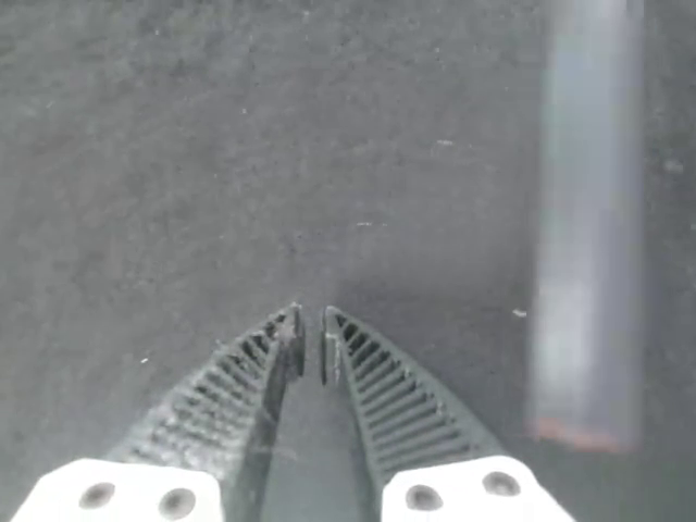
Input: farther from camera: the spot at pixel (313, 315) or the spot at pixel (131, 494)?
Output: The spot at pixel (313, 315).
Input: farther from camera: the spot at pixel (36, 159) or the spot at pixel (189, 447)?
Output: The spot at pixel (36, 159).
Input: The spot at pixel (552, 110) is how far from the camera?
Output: Approximately 13.4 cm.
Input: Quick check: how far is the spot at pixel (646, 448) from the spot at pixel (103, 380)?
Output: Approximately 14.1 cm.
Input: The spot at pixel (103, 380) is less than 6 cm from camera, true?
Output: Nope.
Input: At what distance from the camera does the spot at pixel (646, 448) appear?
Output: Approximately 12.3 cm.
